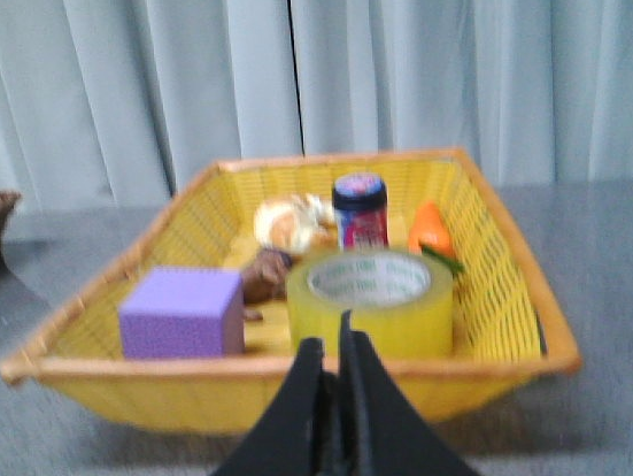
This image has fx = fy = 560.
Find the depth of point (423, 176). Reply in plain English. The scene depth at point (423, 176) is 24.6 inches.
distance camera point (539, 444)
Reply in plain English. From the viewpoint of this photo, point (539, 444) is 11.8 inches away.
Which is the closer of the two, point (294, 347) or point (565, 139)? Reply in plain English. Of point (294, 347) and point (565, 139), the camera is closer to point (294, 347).
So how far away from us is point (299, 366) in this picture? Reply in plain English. The camera is separated from point (299, 366) by 3.9 inches.
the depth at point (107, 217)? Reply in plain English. Measured from the camera, point (107, 217) is 31.1 inches away.
